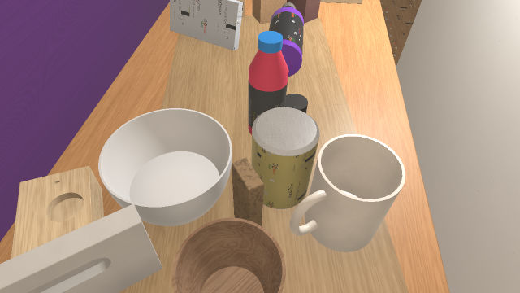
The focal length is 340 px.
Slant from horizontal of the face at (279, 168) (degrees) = 90
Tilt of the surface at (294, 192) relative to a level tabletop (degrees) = 90
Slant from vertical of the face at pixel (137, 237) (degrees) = 0
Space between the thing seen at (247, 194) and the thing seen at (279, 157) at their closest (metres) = 0.02
